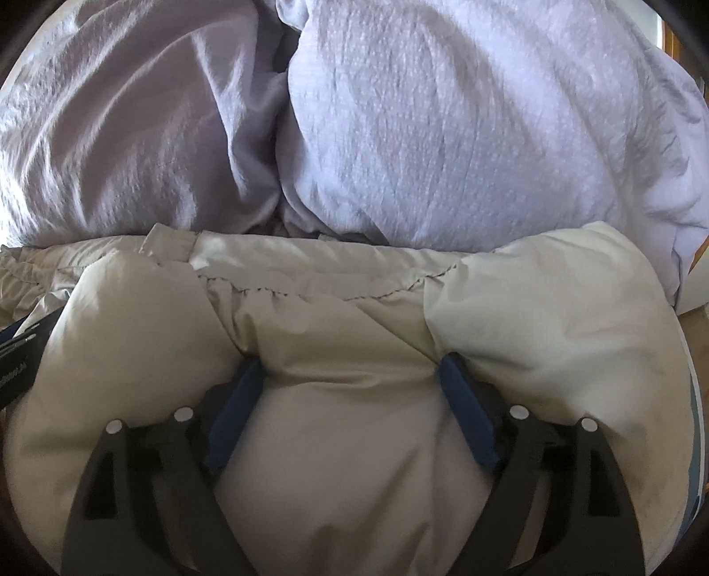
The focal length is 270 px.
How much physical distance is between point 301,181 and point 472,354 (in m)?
0.16

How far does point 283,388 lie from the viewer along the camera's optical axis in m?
0.10

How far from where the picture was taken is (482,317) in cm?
9.7

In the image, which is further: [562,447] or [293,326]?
[293,326]

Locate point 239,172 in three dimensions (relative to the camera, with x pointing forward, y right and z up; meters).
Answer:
(0.188, -0.090, 0.095)

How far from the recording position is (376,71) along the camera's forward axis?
11.9 cm

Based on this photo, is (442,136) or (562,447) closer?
(562,447)

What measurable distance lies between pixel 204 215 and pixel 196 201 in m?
0.01

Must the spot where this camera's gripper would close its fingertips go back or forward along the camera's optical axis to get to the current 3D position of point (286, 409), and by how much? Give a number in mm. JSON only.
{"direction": "back", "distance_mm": 36}

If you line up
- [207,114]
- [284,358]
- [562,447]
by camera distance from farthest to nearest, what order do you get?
[207,114]
[284,358]
[562,447]

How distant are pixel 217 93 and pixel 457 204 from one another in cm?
19.6

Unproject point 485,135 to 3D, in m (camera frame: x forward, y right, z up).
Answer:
(0.120, 0.074, 0.087)

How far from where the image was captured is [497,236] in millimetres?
154

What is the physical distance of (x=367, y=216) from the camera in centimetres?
17.5

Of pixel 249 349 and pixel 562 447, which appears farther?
pixel 249 349

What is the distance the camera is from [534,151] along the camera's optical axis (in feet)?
0.38

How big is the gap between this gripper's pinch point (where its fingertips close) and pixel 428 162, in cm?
11.8

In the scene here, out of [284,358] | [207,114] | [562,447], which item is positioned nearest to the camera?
[562,447]

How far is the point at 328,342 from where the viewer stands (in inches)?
4.18

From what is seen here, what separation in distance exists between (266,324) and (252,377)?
2.2 centimetres

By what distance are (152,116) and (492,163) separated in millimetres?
253

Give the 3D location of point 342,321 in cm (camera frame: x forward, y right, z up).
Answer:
(10.9, -0.4, -1.2)

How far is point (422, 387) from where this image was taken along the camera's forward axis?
0.363 ft

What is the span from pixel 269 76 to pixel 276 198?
0.358ft

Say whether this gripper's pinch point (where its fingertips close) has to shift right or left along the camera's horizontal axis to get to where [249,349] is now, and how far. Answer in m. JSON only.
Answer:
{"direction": "left", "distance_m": 0.043}

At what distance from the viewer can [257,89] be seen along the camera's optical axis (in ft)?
0.52

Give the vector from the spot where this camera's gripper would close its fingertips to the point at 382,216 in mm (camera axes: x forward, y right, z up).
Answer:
(41, 18, 85)
